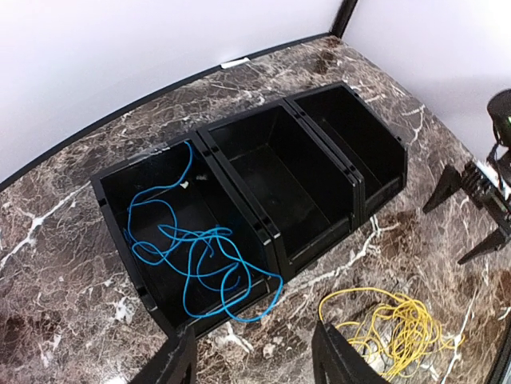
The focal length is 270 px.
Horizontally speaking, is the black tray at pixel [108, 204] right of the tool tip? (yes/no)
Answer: no
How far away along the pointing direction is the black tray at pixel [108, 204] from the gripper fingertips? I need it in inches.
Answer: 5.4 inches
